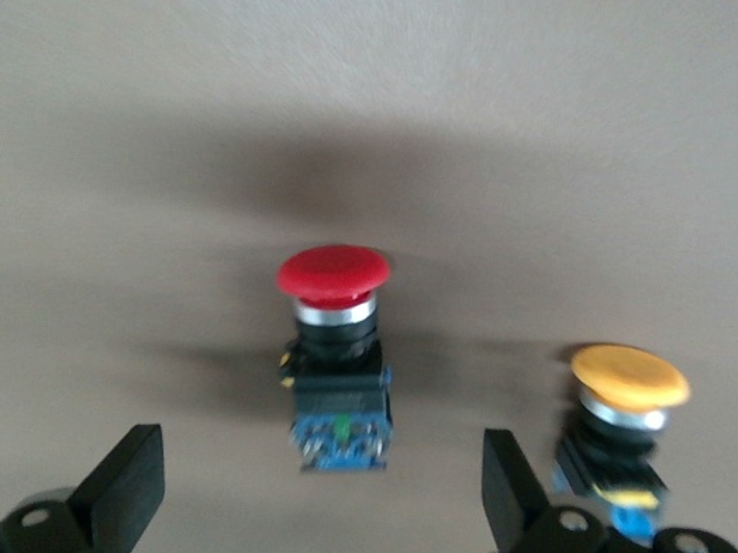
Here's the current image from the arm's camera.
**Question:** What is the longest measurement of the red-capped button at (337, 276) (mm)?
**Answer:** about 38 mm

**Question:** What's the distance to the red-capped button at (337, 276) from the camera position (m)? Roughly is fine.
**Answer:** about 0.19 m

